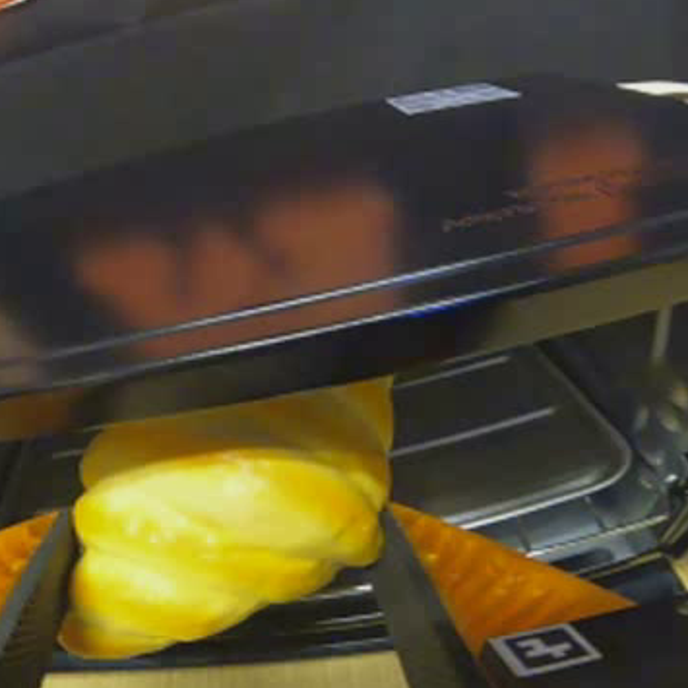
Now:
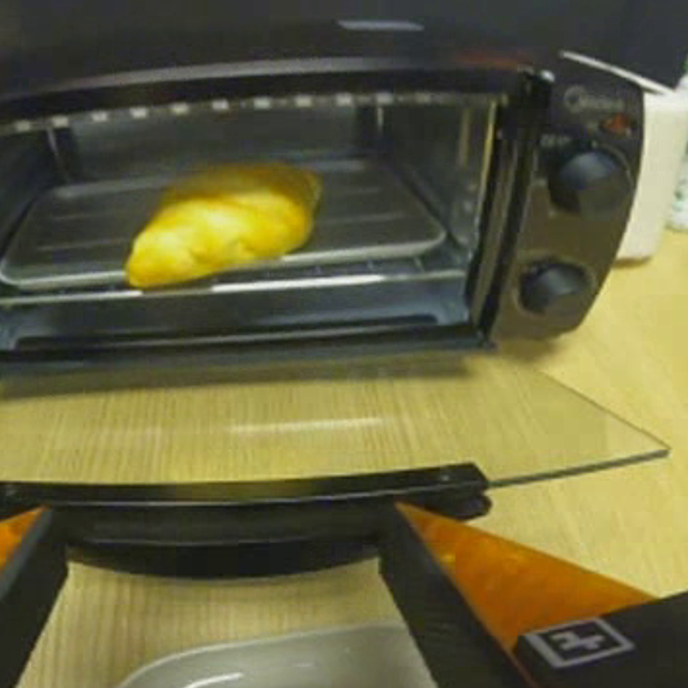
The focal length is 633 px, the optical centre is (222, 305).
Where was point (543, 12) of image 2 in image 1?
[605, 30]
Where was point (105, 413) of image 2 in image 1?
out of view
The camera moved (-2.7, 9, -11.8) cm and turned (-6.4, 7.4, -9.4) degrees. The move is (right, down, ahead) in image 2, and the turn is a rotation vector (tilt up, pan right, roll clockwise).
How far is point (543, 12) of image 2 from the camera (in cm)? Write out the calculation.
Match in image 1: (605, 30)
Lens distortion: too large to triangulate
Estimated depth ≈ 68.0 cm
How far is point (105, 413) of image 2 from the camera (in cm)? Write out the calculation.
Match in image 1: out of view, so can't triangulate
Estimated depth ≈ 35.0 cm
